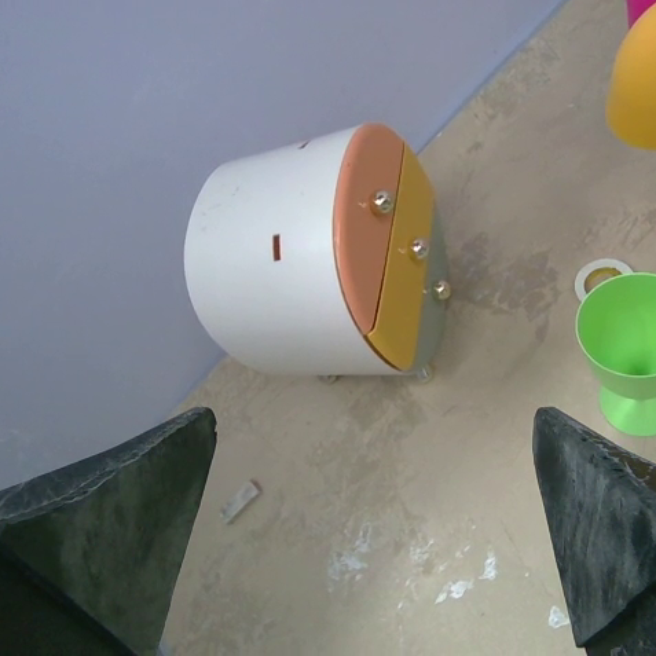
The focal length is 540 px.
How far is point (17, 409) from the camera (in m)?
0.61
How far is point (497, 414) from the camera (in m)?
0.56
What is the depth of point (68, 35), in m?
0.47
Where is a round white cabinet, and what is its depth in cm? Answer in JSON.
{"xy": [315, 264], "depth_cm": 43.1}
